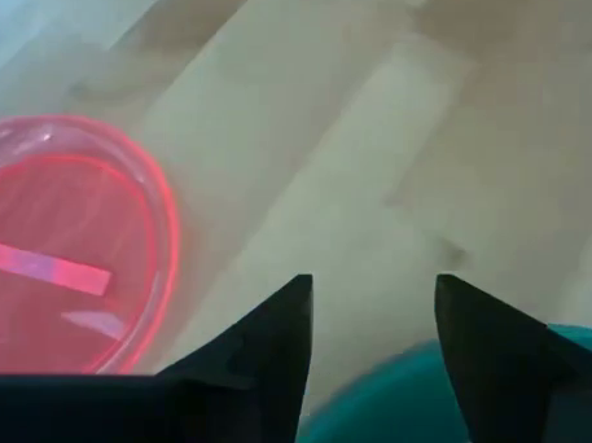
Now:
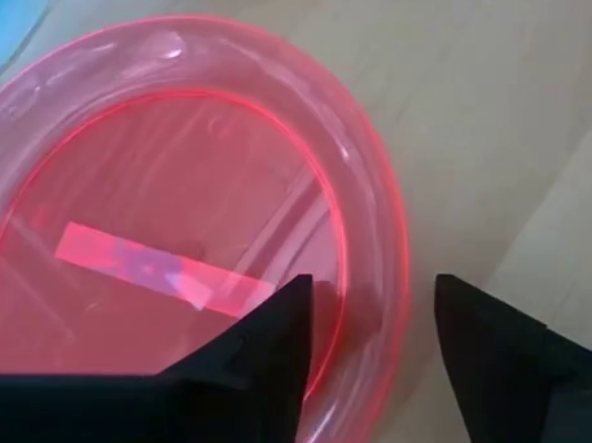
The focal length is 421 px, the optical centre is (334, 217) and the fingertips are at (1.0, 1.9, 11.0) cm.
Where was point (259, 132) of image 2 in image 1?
[104, 181]
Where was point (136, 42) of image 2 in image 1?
[24, 129]
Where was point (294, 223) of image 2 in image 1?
[127, 238]
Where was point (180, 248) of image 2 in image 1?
[55, 253]
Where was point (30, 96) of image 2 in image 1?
out of view
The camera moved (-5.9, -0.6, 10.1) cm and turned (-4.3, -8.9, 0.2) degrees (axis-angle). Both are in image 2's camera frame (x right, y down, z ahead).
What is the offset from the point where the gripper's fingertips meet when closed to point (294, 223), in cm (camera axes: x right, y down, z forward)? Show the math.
Match in image 1: (127, 238)
Lens distortion: small
Corrected for the turn = (127, 238) rotated by (4.3, 8.9, -0.2) degrees = (203, 207)
Parallax in x = 203 - 294 = -91 px
Pixels from centre = 203 - 334 = -131 px
Depth = (focal length * move right - pixels from centre * move ahead) / parallax = (421 * (-5.9) - (-131) * 10.1) / (-91) = (-2483.9 - (-1323.1)) / (-91) = -1160.8 / (-91) = 12.8 cm
Right of the camera = (x - centre x) * depth / focal length = (294 - 334) * 12.8 / 421 = -1.2 cm
Down from the camera = (y - centre y) * depth / focal length = (223 - 217) * 12.8 / 421 = 0.2 cm
Offset = (right, down, depth) - fingertips = (-1.2, 0.2, 12.8) - (1.0, 1.9, 11.0) = (-2.2, -1.7, 1.8) cm
Between the fingers? no
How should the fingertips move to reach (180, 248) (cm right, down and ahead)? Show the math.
Match in image 1: (55, 253)
Lens distortion: small, but there's too little parallax to triangulate reliably
Estimated depth ≈ 13.1 cm
Right of the camera = (x - centre x) * depth / focal length = (180 - 334) * 13.1 / 421 = -4.8 cm
Down from the camera = (y - centre y) * depth / focal length = (248 - 217) * 13.1 / 421 = 1.0 cm
Offset = (right, down, depth) - fingertips = (-4.8, 1.0, 13.1) - (1.0, 1.9, 11.0) = (-5.8, -0.9, 2.1) cm
Between the fingers? no
